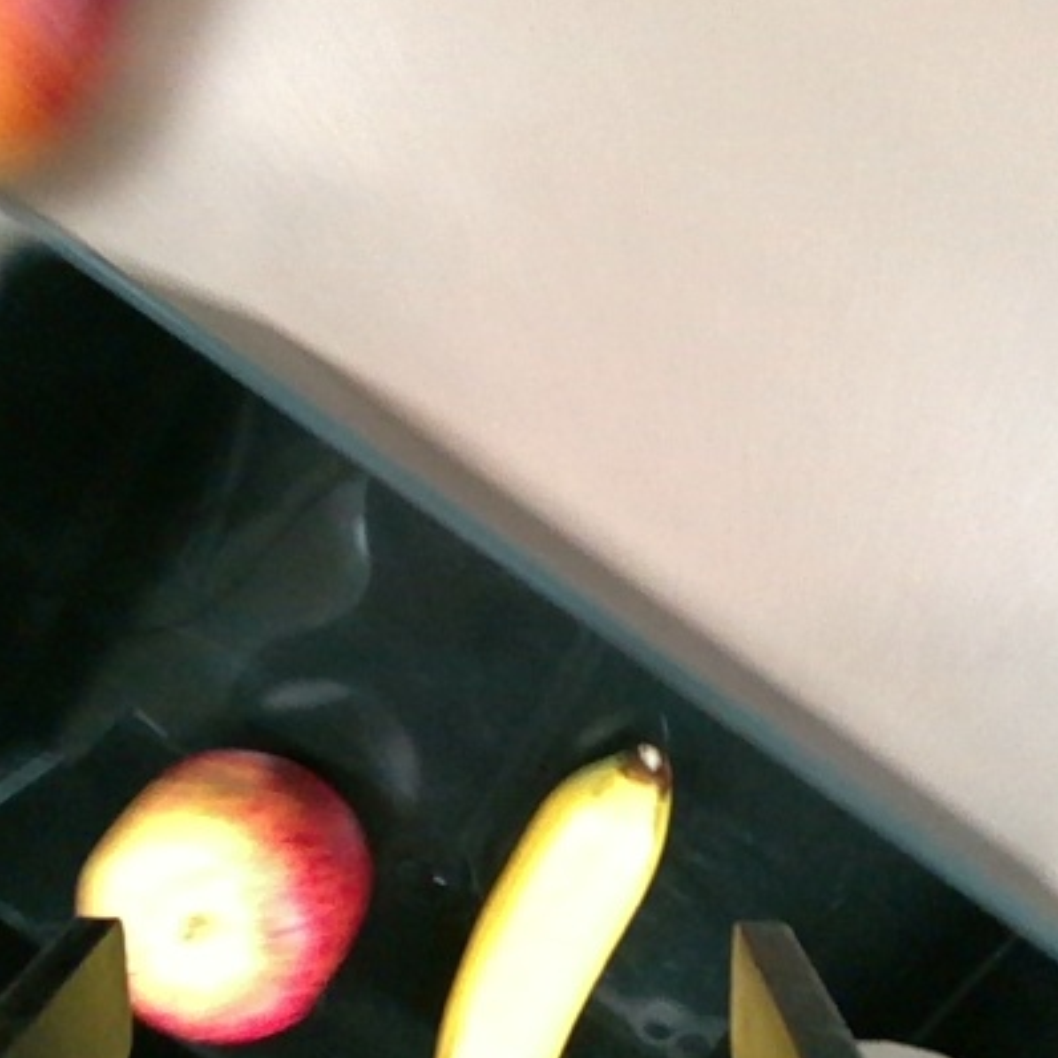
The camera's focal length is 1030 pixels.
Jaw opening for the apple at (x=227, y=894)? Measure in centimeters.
7
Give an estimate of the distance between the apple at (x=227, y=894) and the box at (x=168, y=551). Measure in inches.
4
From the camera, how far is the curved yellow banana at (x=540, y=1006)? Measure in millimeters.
275
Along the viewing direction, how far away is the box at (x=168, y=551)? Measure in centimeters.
31
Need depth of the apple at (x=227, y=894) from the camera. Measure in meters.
0.26
